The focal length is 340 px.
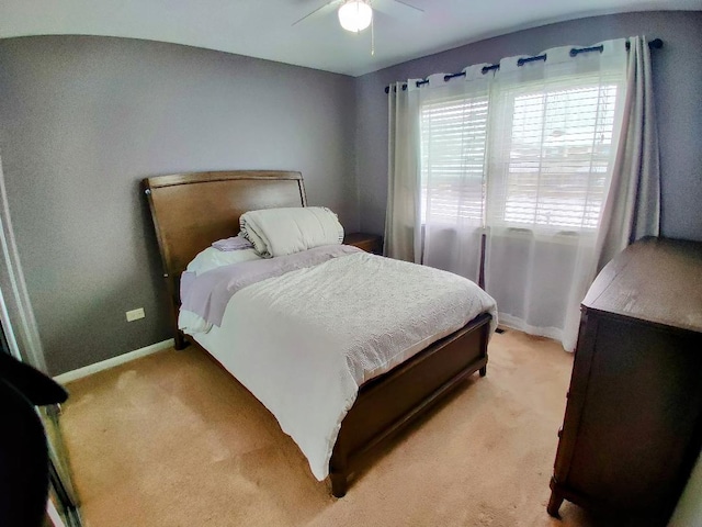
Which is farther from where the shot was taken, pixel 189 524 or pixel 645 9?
pixel 645 9

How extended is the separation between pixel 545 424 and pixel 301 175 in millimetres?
2811

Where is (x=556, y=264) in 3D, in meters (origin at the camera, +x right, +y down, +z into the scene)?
(1.61, 0.00, 2.68)

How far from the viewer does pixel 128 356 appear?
267 cm

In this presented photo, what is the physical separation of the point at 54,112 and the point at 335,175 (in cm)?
234

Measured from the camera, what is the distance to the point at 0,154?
6.68 ft

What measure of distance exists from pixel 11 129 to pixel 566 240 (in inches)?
149

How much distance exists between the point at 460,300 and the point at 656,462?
40.5 inches

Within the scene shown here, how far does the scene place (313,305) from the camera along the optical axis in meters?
1.81

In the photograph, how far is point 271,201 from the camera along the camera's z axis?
10.5 ft

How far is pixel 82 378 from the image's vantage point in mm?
2449

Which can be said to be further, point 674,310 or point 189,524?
point 189,524

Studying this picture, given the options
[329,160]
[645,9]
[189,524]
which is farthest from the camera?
[329,160]

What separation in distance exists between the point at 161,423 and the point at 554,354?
273 centimetres

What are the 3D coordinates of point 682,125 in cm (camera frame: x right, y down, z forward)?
(202, -84, 207)

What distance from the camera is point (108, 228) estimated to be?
2473 mm

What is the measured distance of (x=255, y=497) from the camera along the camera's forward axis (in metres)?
1.52

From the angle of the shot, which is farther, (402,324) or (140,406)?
(140,406)

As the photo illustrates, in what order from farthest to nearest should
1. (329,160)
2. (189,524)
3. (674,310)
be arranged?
(329,160)
(189,524)
(674,310)

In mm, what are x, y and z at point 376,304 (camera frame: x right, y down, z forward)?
(138, 221, 1831)

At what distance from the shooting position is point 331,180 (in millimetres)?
3744

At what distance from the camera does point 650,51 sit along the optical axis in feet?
6.85

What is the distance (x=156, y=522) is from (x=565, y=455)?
5.47 ft
